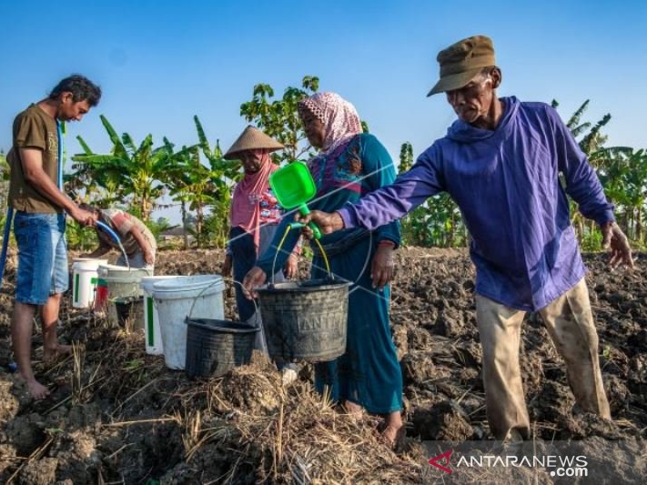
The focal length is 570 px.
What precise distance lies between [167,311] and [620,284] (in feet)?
20.1

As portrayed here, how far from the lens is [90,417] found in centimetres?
279

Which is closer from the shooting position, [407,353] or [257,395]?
[257,395]

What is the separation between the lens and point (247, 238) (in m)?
4.04

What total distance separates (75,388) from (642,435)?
2956 millimetres

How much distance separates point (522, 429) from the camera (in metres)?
2.41

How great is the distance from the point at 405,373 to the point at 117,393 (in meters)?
1.72

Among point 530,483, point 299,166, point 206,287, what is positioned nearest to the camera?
point 530,483

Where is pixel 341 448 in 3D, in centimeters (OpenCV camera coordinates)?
(7, 77, 216)

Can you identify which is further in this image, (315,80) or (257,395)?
(315,80)

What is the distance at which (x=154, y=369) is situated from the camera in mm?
3358

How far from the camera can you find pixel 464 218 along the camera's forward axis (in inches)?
99.8

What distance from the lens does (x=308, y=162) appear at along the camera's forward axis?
298cm

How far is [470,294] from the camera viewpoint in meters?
6.67

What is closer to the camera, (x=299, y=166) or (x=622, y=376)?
(x=299, y=166)

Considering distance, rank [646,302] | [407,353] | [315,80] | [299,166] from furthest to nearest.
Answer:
[315,80], [646,302], [407,353], [299,166]

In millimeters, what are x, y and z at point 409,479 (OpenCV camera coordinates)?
(318, 871, 2120)

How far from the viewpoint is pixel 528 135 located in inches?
94.0

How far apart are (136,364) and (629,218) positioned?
26.1 meters

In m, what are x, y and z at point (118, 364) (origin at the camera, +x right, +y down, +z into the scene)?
(-1.26, 0.75, 3.49)

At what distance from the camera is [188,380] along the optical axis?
3004 millimetres

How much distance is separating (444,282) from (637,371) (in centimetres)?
390

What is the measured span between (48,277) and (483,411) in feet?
8.37
